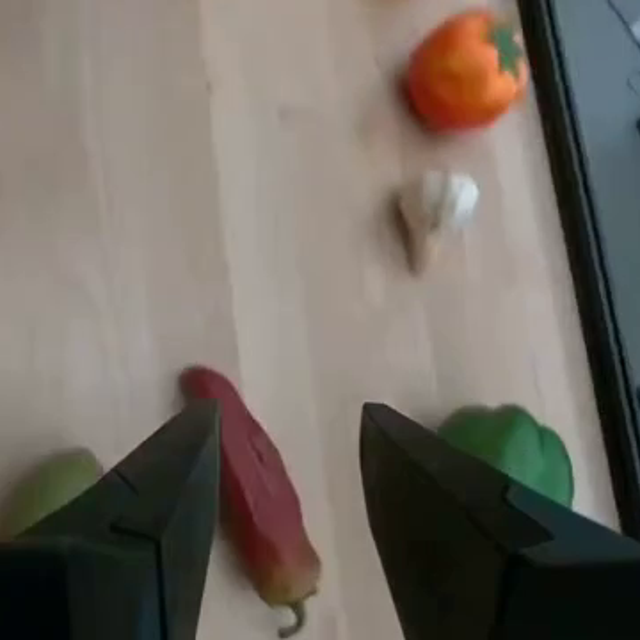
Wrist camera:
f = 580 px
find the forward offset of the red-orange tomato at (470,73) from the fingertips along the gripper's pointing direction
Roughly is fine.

About 31 centimetres

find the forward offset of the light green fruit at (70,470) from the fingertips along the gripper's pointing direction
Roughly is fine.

About 11 centimetres

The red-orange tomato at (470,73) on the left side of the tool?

No

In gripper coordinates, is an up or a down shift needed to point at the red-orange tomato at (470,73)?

Up

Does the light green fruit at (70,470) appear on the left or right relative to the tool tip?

Left

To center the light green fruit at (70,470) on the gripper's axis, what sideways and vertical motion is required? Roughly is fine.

Left 8 centimetres, down 9 centimetres

